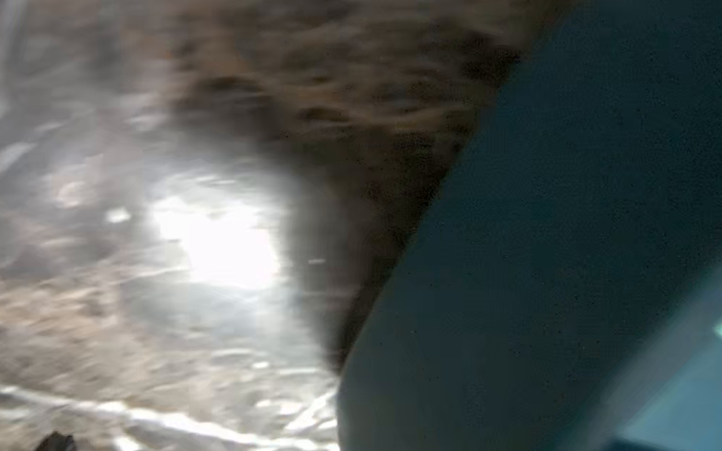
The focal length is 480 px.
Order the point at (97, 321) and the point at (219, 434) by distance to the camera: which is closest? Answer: The point at (97, 321)
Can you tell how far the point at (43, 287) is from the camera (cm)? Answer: 10.5 cm
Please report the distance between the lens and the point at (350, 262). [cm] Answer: 12.1 cm
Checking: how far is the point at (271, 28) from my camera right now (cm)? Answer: 9.0 cm
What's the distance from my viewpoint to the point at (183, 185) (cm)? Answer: 10.2 cm
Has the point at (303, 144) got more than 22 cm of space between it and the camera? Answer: No
